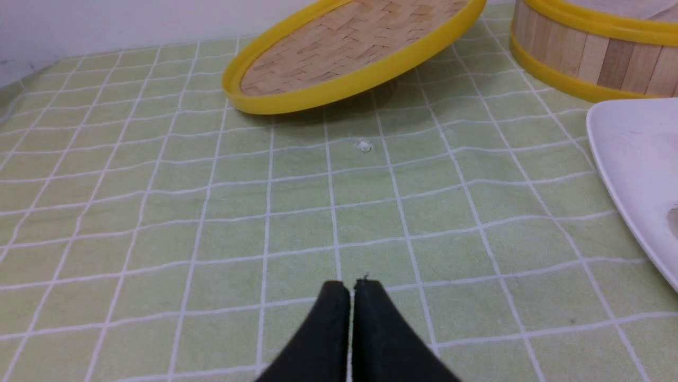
Q1. farther from camera: the point at <474, 31> or the point at <360, 275>?
A1. the point at <474, 31>

Q2. farther from camera: the point at <294, 109> or the point at <44, 279>?
A2. the point at <294, 109>

Q3. farther from camera: the point at <465, 190> or the point at <422, 284>?
A3. the point at <465, 190>

Q4. depth from camera for the point at <466, 156>
A4. around 37.2 cm

